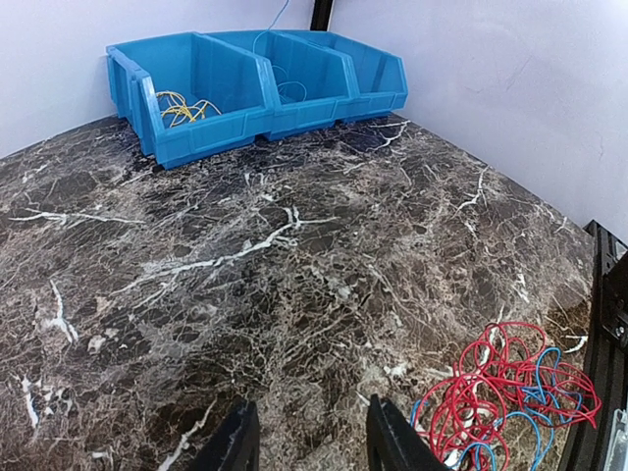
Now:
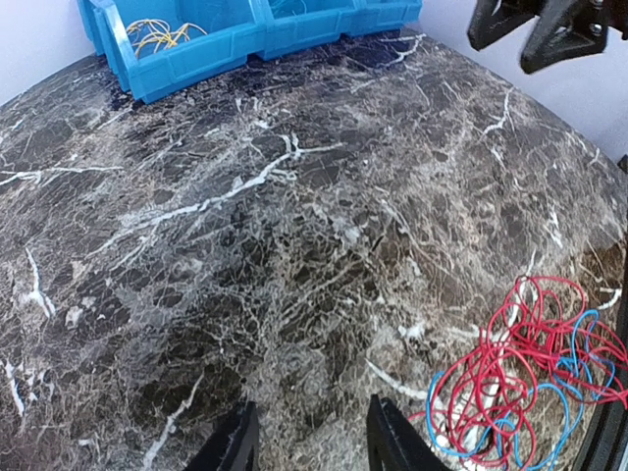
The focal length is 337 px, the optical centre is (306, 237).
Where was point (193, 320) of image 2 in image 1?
[208, 354]
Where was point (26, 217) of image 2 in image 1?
[52, 253]
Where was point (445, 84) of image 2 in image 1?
[426, 167]
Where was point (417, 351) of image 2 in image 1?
[400, 387]
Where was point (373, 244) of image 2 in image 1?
[361, 300]
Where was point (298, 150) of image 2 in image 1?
[299, 221]
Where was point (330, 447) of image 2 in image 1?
[327, 465]
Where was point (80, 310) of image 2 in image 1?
[103, 339]
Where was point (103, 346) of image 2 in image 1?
[124, 371]
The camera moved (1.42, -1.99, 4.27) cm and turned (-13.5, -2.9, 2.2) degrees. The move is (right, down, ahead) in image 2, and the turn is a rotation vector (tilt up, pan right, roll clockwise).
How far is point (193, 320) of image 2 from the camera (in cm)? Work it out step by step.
Same point in image 1: (208, 354)
Lens distortion: too large to triangulate
Estimated depth ≈ 19.2 cm
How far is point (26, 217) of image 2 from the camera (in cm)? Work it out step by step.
Same point in image 1: (52, 253)
Lens distortion: too large to triangulate
Estimated depth ≈ 21.8 cm
